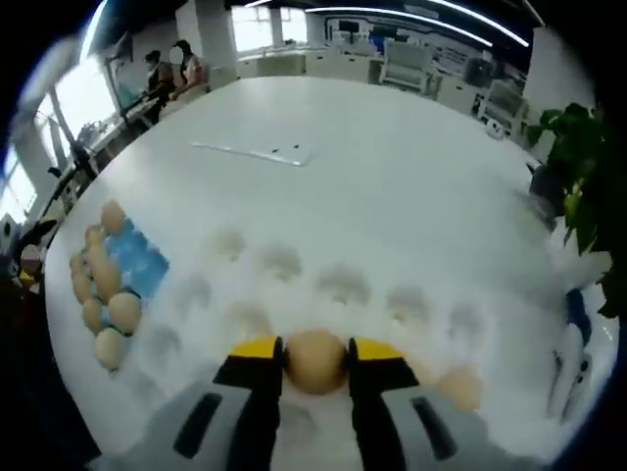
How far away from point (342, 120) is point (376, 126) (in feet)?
0.224

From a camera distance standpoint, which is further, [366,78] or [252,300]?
[366,78]

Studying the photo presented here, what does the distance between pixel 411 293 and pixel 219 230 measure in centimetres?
20.3

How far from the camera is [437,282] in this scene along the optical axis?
0.168 metres

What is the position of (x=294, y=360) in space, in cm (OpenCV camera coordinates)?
(-1.1, 6.2, 9.5)

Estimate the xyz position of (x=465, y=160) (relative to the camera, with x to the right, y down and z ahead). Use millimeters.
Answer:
(280, -154, 288)

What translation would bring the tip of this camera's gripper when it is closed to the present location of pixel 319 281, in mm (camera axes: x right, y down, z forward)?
(-8, -23, 46)

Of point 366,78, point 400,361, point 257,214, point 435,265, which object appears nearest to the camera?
point 400,361

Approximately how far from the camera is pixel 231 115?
16.11 inches

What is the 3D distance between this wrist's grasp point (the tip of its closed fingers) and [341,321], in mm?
27

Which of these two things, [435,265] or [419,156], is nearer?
[435,265]

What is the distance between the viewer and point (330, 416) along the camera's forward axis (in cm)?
9.2

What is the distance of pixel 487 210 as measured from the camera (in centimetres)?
22.0

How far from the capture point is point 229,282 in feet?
0.503

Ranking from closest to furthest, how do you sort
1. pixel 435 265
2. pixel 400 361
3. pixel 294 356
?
pixel 400 361, pixel 294 356, pixel 435 265

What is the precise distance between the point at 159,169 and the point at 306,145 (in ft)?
0.967

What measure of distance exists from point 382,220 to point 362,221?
2.2cm

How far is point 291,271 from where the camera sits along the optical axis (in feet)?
0.587

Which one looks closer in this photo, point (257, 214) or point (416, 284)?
point (416, 284)

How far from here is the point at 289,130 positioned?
329mm

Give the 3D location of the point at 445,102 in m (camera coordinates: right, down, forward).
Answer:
(1.333, -1.450, 1.443)

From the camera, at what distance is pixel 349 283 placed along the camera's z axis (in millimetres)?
172

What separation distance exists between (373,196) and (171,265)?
0.224 metres

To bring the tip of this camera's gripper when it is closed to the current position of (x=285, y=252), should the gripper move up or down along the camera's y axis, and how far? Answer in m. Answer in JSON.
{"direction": "up", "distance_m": 0.046}

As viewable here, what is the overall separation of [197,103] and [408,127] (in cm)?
74.7

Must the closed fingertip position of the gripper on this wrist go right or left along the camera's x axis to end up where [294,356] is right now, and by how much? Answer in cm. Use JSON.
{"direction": "left", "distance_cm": 2.3}

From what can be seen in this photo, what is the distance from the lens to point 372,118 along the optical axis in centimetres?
36.3
